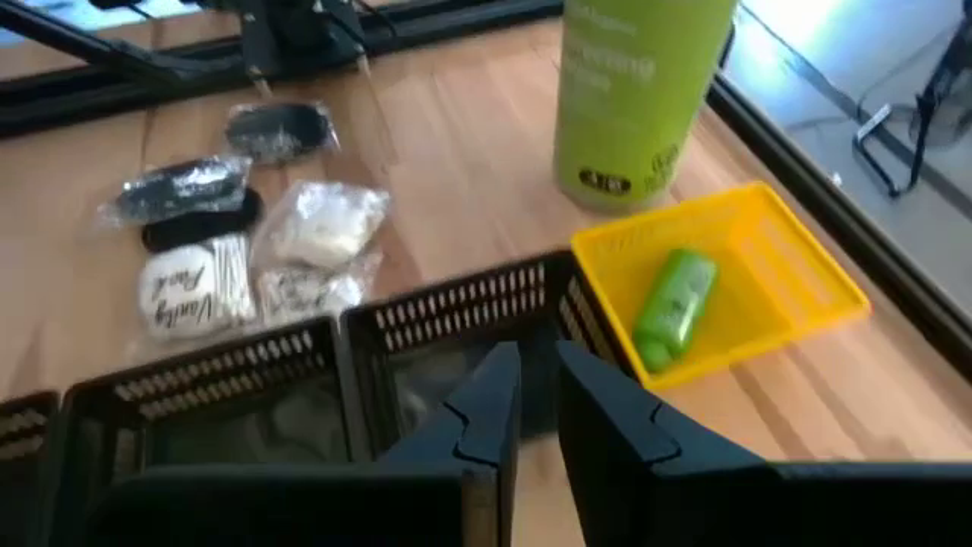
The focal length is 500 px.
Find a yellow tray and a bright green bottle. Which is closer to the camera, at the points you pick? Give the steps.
Yellow tray: pixel (784, 294), depth: about 34.4 cm
Bright green bottle: pixel (643, 44), depth: about 28.3 cm
Depths: 28.3 < 34.4
Closer: bright green bottle
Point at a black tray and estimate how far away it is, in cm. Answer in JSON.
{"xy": [419, 336], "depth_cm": 33.5}
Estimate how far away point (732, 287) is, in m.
0.36
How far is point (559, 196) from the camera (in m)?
0.42
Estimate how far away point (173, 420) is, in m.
0.32
